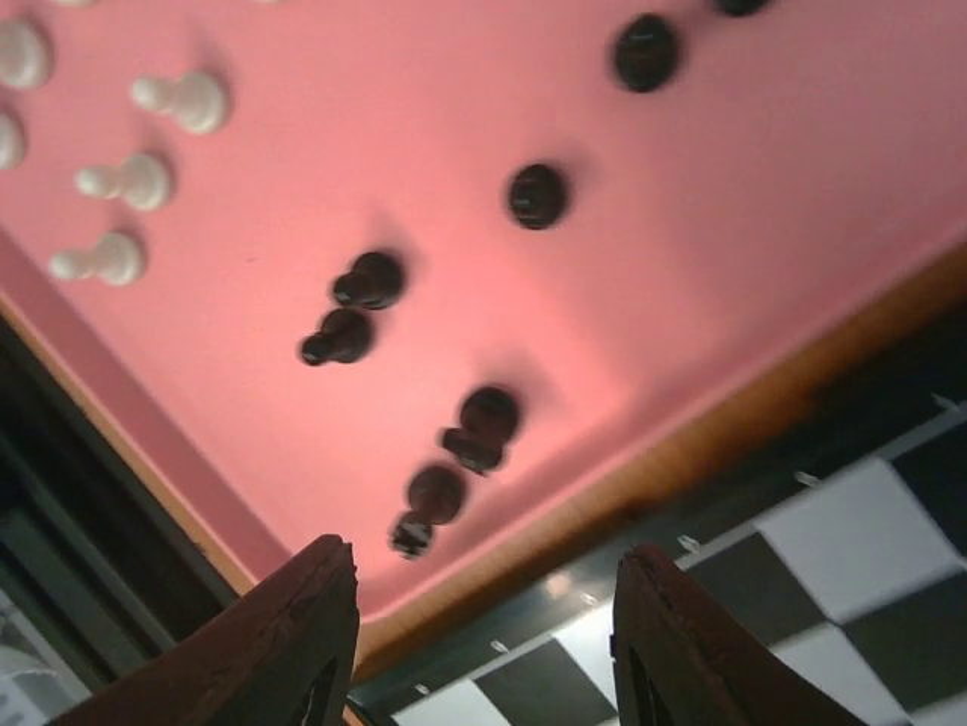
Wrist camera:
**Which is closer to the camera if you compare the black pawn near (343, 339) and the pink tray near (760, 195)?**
the pink tray

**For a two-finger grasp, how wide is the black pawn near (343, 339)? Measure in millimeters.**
14mm

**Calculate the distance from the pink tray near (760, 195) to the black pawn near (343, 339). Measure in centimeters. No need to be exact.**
11cm

